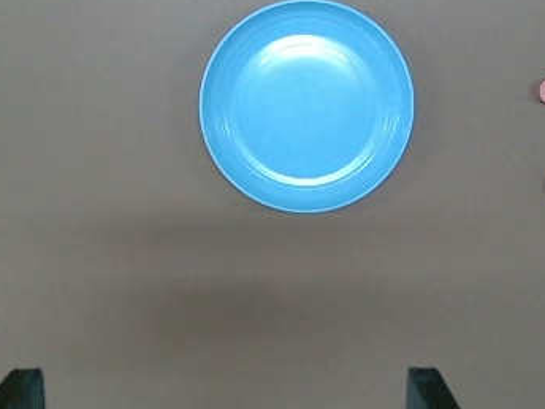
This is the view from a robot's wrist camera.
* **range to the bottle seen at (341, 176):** not in frame
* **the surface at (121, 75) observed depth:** 0.577 meters
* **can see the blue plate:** yes
